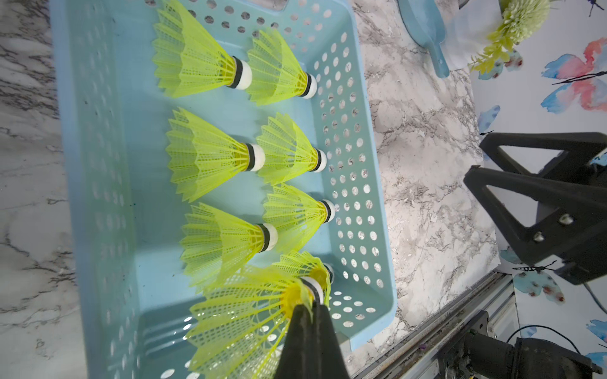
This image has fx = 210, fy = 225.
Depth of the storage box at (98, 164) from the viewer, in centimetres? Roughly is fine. That's 12 cm.
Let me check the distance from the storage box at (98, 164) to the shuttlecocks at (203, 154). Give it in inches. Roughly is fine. Roughly 2 in in a straight line.
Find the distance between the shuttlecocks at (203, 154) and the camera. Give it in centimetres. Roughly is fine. I'd estimate 16 cm.
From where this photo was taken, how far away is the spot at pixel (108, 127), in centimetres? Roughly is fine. The spot at pixel (108, 127) sits about 14 cm away.
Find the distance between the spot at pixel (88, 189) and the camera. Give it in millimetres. Around 100 mm.
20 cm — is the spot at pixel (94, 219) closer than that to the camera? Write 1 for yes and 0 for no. 1
